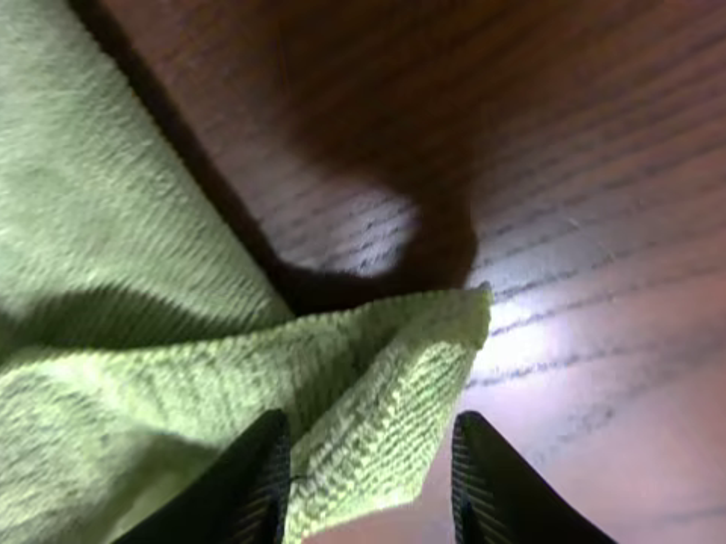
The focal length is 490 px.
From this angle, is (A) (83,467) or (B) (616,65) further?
(A) (83,467)

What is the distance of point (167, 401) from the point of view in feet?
0.375

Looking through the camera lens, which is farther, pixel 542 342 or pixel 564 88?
pixel 542 342

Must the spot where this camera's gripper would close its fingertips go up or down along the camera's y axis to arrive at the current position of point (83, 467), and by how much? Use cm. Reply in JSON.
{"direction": "down", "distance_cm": 2.3}

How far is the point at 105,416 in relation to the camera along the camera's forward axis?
0.442ft

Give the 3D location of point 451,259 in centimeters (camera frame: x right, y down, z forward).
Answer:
(1.9, -0.3, 10.7)

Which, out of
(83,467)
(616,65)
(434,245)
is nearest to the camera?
(616,65)

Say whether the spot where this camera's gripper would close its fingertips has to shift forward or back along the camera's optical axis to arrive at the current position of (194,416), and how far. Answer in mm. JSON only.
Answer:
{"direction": "forward", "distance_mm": 22}

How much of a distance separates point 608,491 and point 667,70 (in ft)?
0.363

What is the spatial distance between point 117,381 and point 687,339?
0.129 metres

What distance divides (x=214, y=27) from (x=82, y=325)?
0.075 meters

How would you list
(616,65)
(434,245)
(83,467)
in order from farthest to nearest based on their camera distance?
(83,467) → (434,245) → (616,65)

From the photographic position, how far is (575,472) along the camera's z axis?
0.437 ft

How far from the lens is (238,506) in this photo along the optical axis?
2.43 inches

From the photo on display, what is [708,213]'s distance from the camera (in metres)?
0.095

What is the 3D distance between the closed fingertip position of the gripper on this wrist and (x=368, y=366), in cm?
2.1

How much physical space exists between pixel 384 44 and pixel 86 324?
92mm

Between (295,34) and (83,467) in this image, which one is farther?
(83,467)

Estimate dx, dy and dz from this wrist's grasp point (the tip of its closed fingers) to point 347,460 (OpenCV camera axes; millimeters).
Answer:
(-4, 5, 7)

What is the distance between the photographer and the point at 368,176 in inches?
3.93

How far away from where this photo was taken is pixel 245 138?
0.325 ft

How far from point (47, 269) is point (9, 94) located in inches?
1.52

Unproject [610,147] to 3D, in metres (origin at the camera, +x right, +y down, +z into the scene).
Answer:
(0.047, -0.024, 0.091)

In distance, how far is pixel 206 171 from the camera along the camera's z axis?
104 millimetres

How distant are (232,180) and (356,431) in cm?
5.8

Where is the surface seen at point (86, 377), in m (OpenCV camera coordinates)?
(-0.063, 0.024, 0.113)

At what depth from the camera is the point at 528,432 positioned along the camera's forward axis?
5.06 inches
